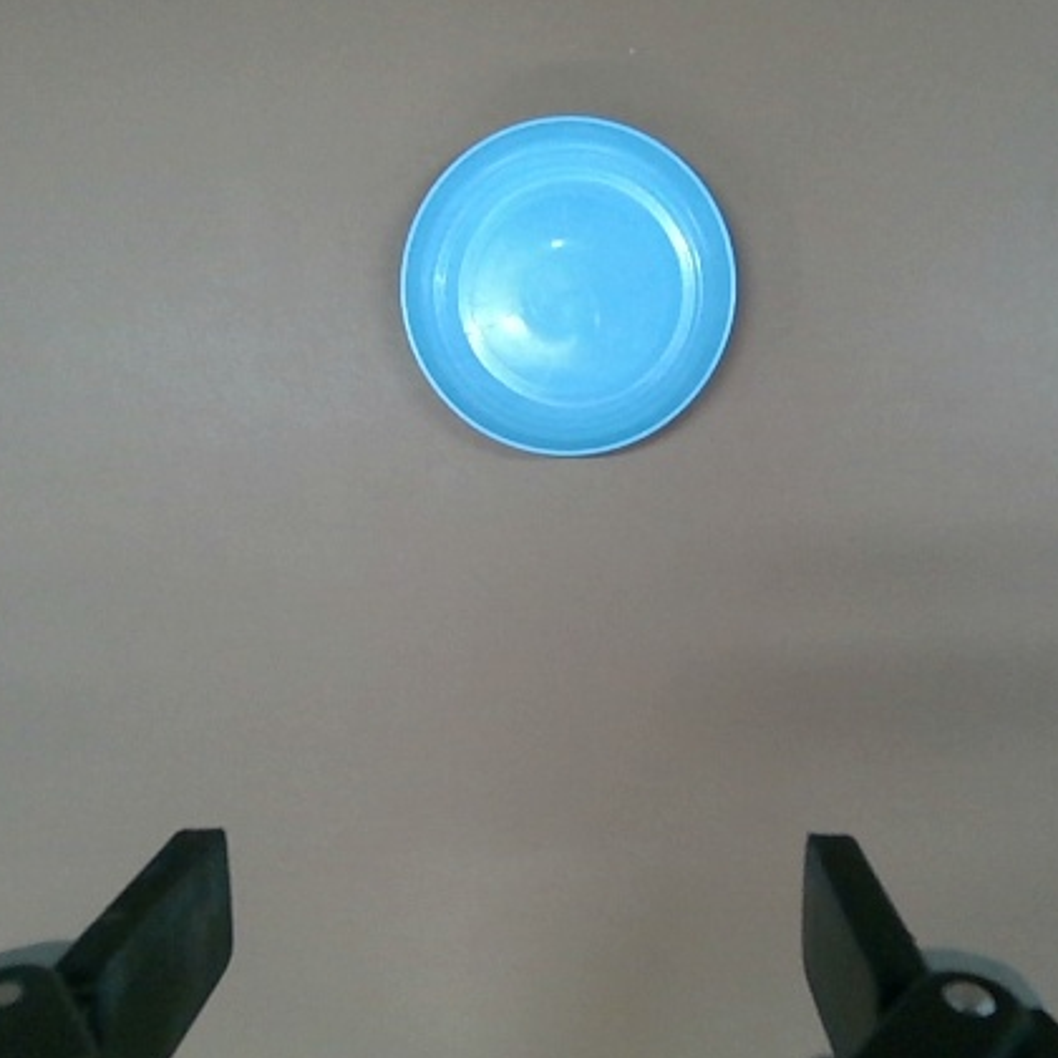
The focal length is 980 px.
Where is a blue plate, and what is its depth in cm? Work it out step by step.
Pixel: (565, 268)
Edge pixels: (569, 117), (569, 454)
Size in pixels = 454 - 117 = 337 px
Actual size: about 20.0 cm
Depth = focal length * actual size / size in pixels = 980 * 20.0 / 337 = 58.2 cm
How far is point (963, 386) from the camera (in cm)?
60.4
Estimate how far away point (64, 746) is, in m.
0.638
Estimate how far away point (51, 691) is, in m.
0.635
